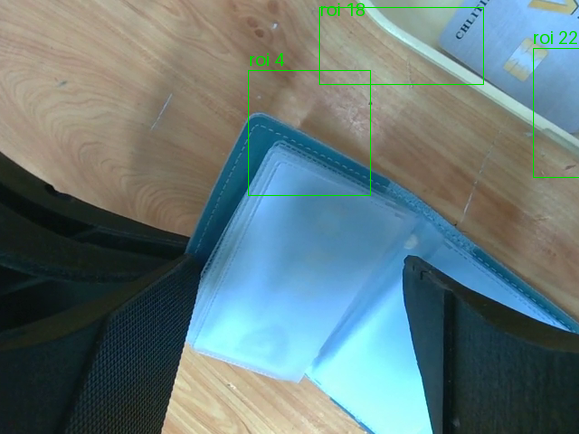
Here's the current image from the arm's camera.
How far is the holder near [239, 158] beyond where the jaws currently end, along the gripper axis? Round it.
Along where the gripper points, the separation between its tips and the holder near [239, 158] is 2cm.
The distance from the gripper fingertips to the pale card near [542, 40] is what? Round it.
The gap between the jaw tips and the pale card near [542, 40] is about 11cm.
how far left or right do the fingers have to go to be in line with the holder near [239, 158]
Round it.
With respect to the gripper tips, the lateral displacement of the holder near [239, 158] is 2cm left.
